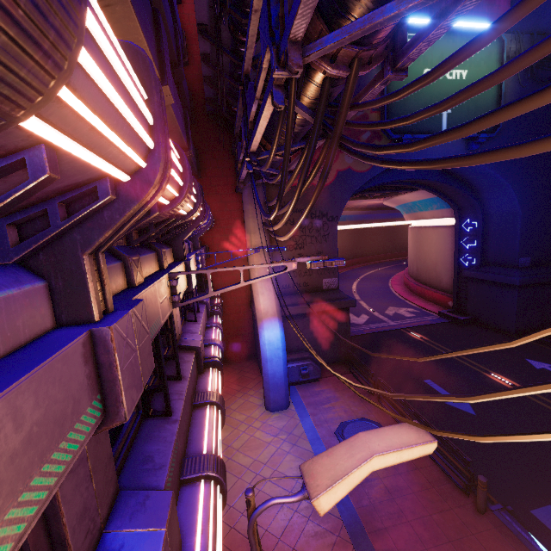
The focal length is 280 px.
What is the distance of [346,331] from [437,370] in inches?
213

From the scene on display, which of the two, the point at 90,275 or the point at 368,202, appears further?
the point at 368,202

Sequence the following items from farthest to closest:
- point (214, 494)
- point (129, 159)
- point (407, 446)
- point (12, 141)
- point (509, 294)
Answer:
point (509, 294) → point (214, 494) → point (407, 446) → point (129, 159) → point (12, 141)

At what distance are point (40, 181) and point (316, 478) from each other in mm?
3091

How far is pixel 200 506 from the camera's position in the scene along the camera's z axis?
369 cm

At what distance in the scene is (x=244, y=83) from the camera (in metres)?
8.61

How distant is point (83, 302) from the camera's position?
2018 millimetres

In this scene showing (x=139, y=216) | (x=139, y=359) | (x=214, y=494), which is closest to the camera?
(x=139, y=216)

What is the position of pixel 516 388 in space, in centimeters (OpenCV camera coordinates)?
(113, 53, 129)

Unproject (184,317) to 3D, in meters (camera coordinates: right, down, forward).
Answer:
(-3.04, 1.40, 9.22)

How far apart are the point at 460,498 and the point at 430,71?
36.1 feet

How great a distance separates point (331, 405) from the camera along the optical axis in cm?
1293

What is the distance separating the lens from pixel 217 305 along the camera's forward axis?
552 inches

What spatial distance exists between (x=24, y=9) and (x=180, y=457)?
503cm

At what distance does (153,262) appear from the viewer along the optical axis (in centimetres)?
496

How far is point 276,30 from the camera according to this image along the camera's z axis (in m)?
4.30

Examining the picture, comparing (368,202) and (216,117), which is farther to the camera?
(368,202)

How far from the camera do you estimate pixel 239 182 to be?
13.4m

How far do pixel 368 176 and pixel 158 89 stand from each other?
1613 cm

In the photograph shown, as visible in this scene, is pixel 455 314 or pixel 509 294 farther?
pixel 455 314

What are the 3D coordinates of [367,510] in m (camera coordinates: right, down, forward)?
(2.69, 6.90, 8.08)

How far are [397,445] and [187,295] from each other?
8.85 meters

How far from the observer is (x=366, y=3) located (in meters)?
3.35
